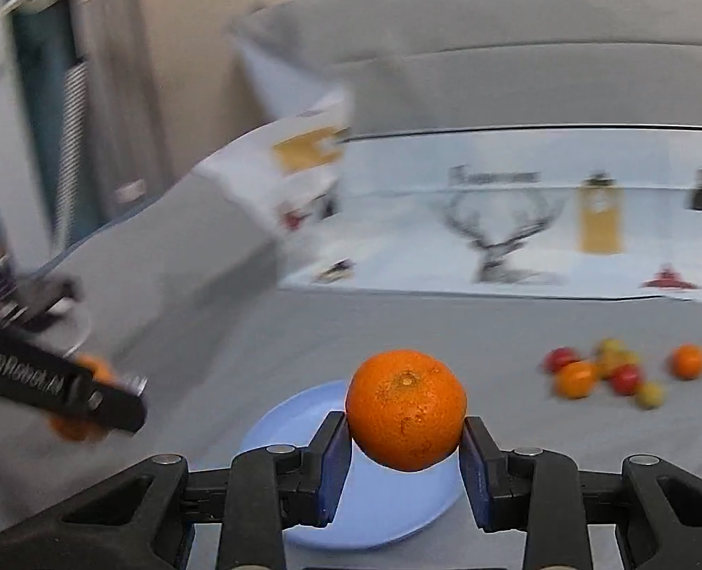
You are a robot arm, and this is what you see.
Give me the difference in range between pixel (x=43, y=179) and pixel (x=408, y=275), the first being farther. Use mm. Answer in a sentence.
Pixel (x=43, y=179) sits 263 mm further back.

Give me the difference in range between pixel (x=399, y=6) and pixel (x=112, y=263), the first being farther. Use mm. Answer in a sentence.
Pixel (x=399, y=6) sits 203 mm further back.

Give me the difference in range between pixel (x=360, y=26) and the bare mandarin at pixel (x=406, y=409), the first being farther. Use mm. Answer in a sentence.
Pixel (x=360, y=26) sits 616 mm further back.

